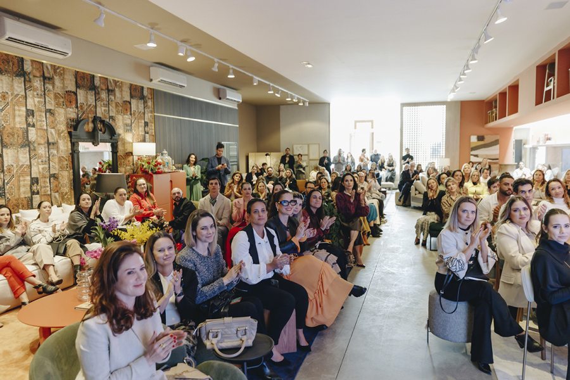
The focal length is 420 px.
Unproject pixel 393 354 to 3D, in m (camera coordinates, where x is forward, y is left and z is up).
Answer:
(3.60, -0.93, -1.40)

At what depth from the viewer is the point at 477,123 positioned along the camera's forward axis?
16484mm

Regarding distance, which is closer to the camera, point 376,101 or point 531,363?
point 531,363

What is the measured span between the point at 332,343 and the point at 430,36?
5.33 meters

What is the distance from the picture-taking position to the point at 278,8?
211 inches

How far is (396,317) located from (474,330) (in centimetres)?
120

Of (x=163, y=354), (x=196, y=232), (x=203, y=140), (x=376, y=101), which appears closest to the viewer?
(x=163, y=354)

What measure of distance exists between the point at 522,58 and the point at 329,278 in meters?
7.33

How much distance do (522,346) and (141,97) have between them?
8.10 metres

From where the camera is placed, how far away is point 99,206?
22.2 feet

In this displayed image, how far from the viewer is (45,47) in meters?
6.19

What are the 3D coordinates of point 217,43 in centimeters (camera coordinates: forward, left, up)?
(728, 117, 253)

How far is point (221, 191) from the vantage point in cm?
1125

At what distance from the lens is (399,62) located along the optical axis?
900 cm

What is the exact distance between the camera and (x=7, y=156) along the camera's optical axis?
20.1 feet

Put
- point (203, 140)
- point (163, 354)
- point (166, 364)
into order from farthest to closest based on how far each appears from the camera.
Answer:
point (203, 140), point (166, 364), point (163, 354)

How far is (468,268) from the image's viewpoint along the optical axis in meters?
3.35

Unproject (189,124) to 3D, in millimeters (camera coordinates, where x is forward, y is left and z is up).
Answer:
(10938, 2475, 1702)

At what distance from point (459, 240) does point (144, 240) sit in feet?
8.96

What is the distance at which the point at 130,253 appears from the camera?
1901 mm

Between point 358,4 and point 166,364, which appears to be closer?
point 166,364

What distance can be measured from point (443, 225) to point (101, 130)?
6.27 metres

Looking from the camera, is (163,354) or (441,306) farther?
(441,306)
